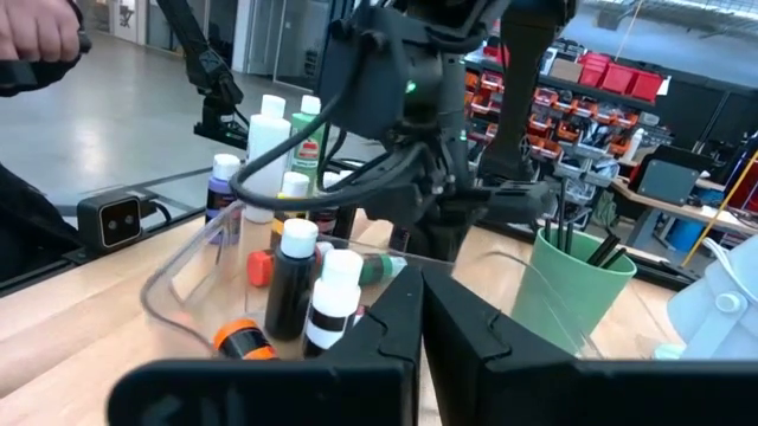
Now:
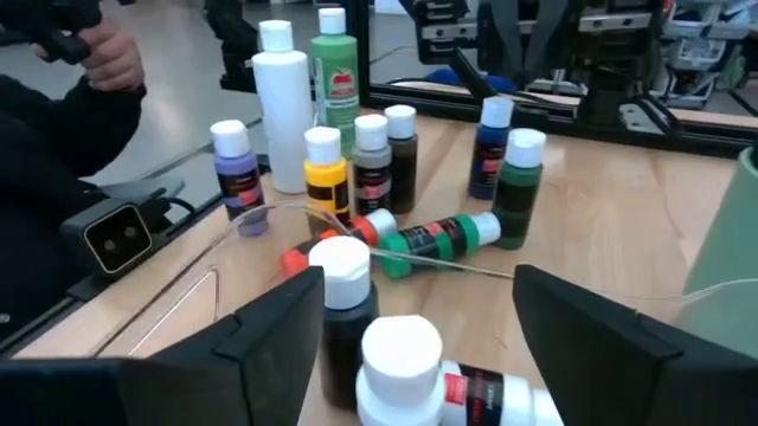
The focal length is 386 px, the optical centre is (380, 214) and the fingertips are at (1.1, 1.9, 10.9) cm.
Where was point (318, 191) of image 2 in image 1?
[283, 215]
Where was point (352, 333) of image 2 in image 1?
[300, 272]
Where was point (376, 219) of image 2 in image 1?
[321, 244]
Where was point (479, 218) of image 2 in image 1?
[394, 258]
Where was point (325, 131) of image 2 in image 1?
[298, 175]
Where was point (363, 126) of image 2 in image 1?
[325, 178]
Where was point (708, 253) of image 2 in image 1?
[523, 287]
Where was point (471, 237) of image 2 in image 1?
[387, 269]
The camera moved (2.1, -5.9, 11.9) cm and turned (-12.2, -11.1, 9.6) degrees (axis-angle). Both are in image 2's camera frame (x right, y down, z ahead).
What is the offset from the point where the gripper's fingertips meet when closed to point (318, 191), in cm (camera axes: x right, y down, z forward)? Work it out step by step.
In image 1: (283, 215)
Lens distortion: small
Corrected for the turn = (283, 215) rotated by (12.2, 11.1, -9.6) degrees = (353, 143)
Disparity in y = 143 - 191 = -48 px
Pixels from centre = 143 - 214 = -71 px
Depth = (focal length * move down - pixels from centre * move ahead) / disparity = (386 * (-5.9) - (-71) * 11.9) / (-48) = (-2277.4 - (-844.9)) / (-48) = -1432.5 / (-48) = 29.8 cm
Right of the camera = (x - centre x) * depth / focal length = (318 - 380) * 29.8 / 386 = -4.8 cm
Down from the camera = (y - centre y) * depth / focal length = (191 - 214) * 29.8 / 386 = -1.8 cm
From the fingertips = (right, down, depth) - fingertips = (-4.8, -1.8, 29.8) - (1.1, 1.9, 10.9) = (-5.9, -3.7, 18.9) cm
Would the fingertips close on that exact spot? no
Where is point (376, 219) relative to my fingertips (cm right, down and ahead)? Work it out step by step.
In image 1: (321, 244)
Lens distortion: small
Corrected for the turn = (321, 244) rotated by (12.2, 11.1, -9.6) degrees = (395, 165)
Disparity in y = 165 - 219 = -54 px
Pixels from centre = 165 - 214 = -49 px
Depth = (focal length * move down - pixels from centre * move ahead) / disparity = (386 * (-5.9) - (-49) * 11.9) / (-54) = (-2277.4 - (-583.1)) / (-54) = -1694.3 / (-54) = 31.4 cm
Right of the camera = (x - centre x) * depth / focal length = (376 - 380) * 31.4 / 386 = -0.3 cm
Down from the camera = (y - centre y) * depth / focal length = (219 - 214) * 31.4 / 386 = 0.4 cm
From the fingertips = (right, down, depth) - fingertips = (-0.3, 0.4, 31.4) - (1.1, 1.9, 10.9) = (-1.4, -1.5, 20.5) cm
Would the fingertips close on that exact spot? no
